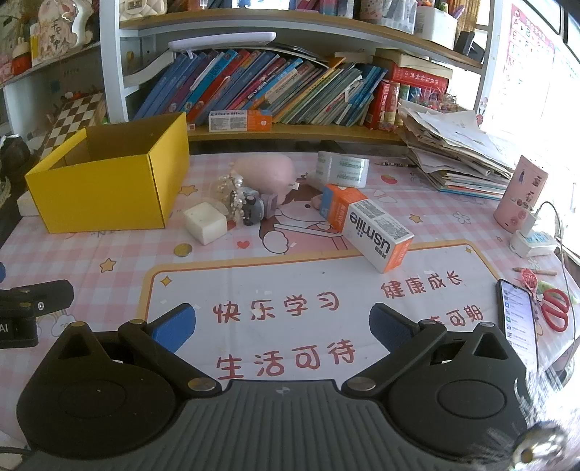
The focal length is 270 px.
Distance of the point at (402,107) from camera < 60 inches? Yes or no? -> Yes
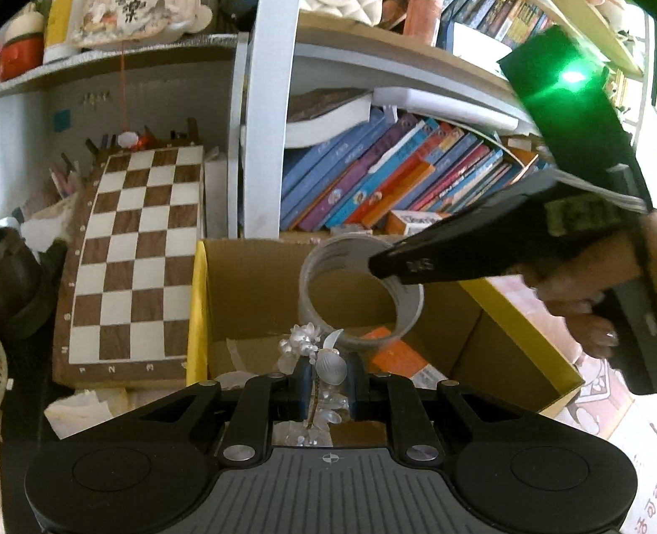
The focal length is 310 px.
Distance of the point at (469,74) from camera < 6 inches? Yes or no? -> No
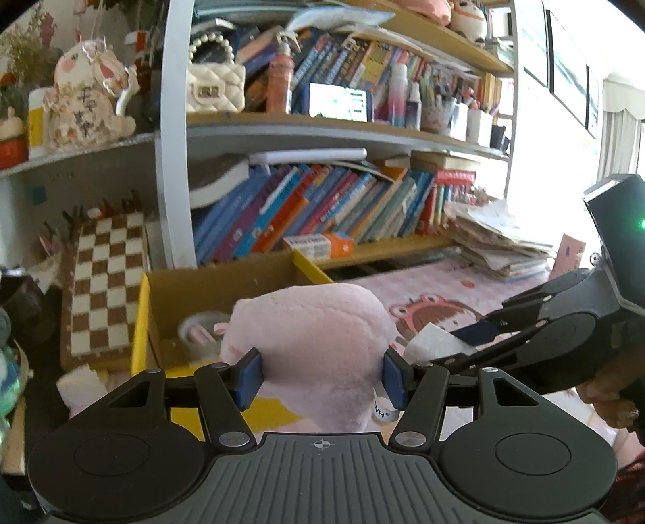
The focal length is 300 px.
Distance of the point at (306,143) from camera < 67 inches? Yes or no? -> Yes
